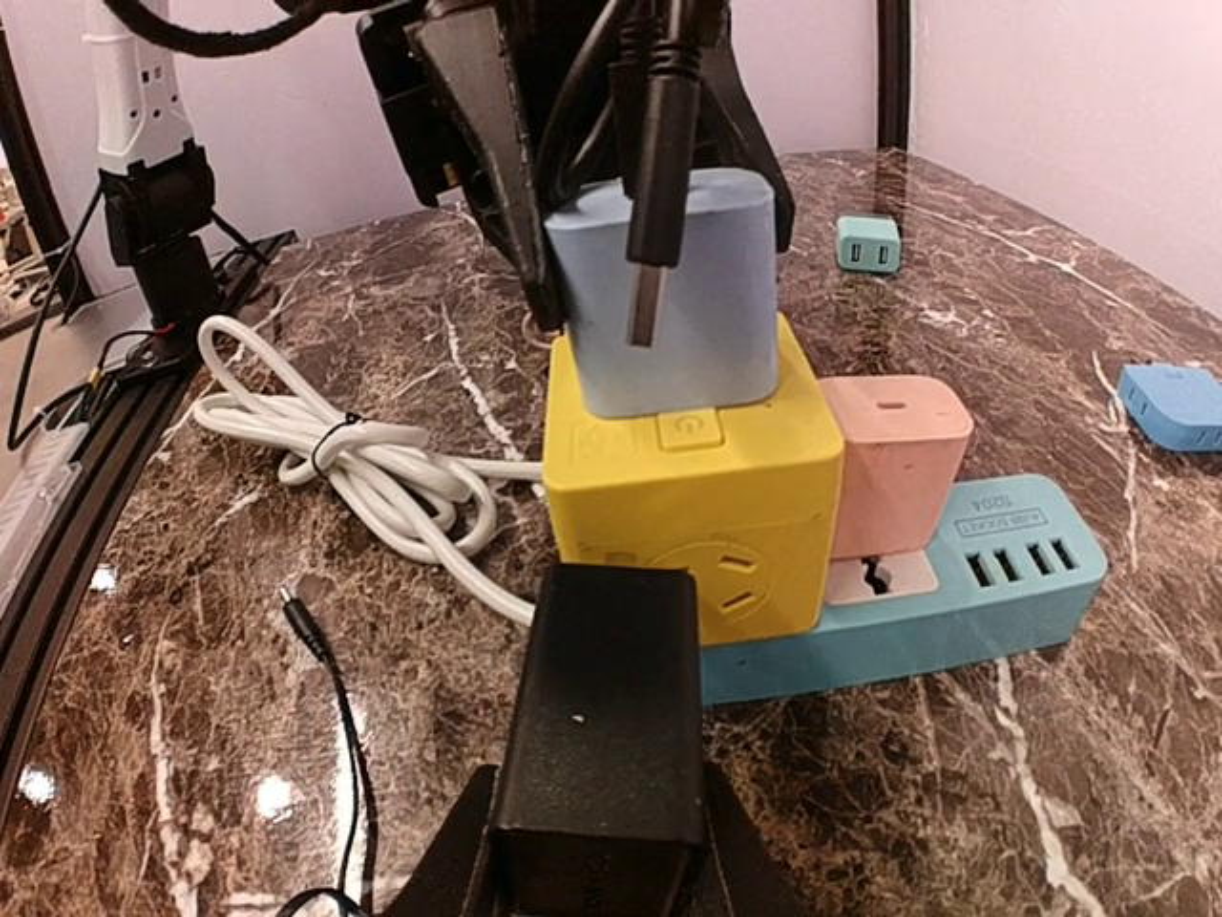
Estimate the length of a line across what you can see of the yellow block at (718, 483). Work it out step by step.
Actual size ≈ 5.5 cm
Opposite edges: (548, 500), (841, 472)
Size in pixels = √((841 - 548)² + (500 - 472)²) = 294 px
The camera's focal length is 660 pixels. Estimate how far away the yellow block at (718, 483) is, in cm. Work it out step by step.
Depth = focal length · actual size / size in pixels = 660 · 5.5 / 294 = 12.3 cm
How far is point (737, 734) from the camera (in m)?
0.167
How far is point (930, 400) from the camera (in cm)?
14.8
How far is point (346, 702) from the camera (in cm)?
18.8
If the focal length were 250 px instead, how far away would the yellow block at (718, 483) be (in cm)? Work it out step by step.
Depth = focal length · actual size / size in pixels = 250 · 5.5 / 294 = 4.7 cm
